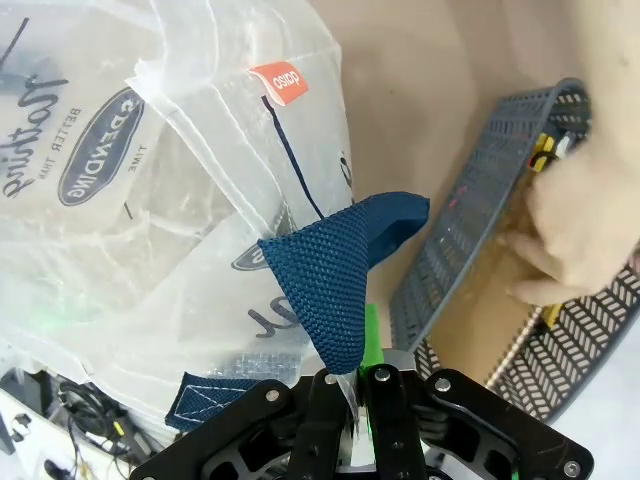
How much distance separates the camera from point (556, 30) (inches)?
11.2 inches
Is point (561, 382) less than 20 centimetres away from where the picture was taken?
nope
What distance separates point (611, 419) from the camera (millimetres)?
436 millimetres
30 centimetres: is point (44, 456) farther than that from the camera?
yep
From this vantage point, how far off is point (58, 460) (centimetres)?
71.8 centimetres
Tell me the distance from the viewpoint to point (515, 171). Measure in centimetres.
23.4 centimetres
